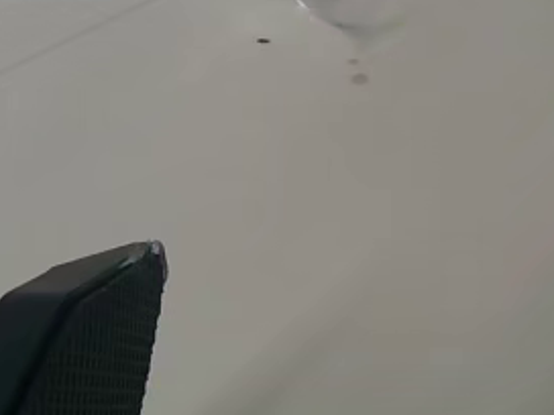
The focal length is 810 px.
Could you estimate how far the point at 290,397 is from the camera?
0.158 metres

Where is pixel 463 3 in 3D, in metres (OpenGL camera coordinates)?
(0.059, 0.065, -0.247)

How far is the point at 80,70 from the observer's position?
249 millimetres

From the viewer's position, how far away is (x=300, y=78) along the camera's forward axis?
0.233 meters

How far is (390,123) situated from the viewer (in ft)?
0.708

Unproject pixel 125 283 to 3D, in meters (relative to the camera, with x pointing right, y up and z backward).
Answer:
(-0.016, -0.008, -0.091)

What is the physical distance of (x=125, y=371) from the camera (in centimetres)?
9.0

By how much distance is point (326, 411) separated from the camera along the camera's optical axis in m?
0.155

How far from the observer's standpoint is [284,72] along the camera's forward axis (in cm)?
23.6

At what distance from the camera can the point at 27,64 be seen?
10.01 inches

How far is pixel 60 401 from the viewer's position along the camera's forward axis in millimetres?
73

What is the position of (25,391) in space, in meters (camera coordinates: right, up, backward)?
(-0.020, -0.015, -0.068)
